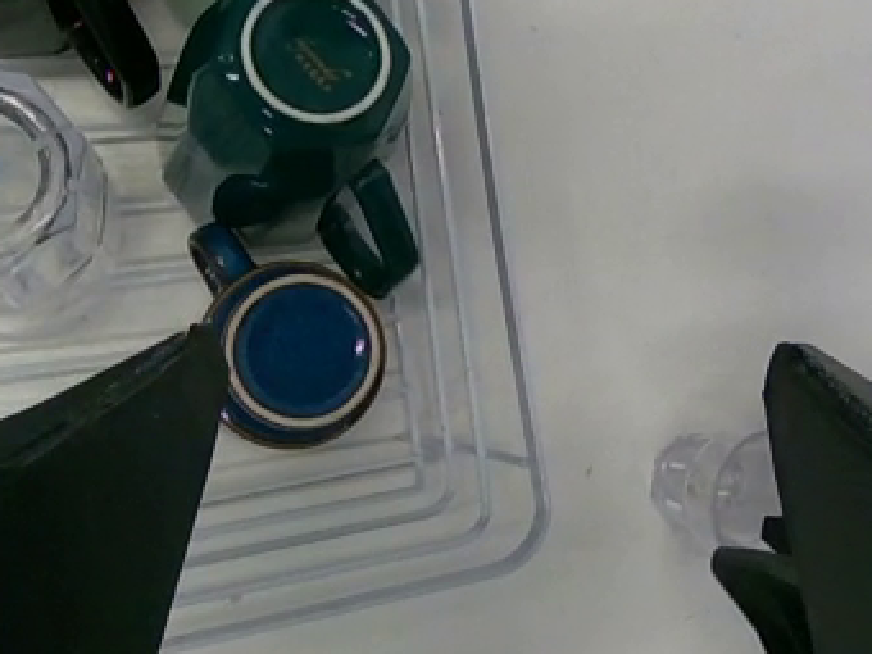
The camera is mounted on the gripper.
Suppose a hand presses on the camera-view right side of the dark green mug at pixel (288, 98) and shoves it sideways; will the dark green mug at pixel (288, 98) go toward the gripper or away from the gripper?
away from the gripper
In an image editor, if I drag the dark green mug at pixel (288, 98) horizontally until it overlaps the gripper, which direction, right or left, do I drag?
right
